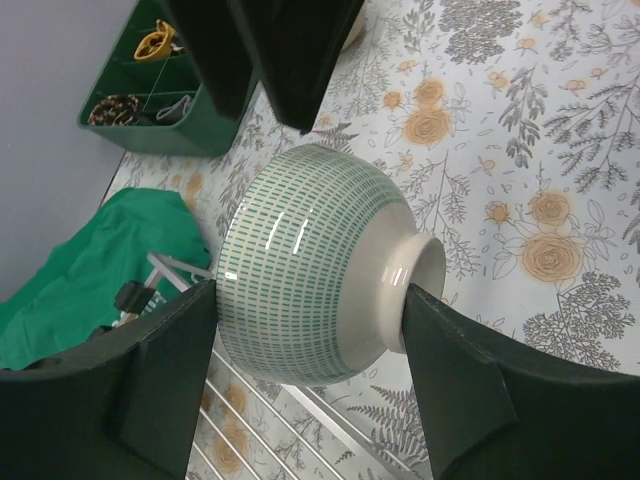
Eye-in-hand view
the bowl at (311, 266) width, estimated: 7.1 centimetres
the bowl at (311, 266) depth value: 13.2 centimetres
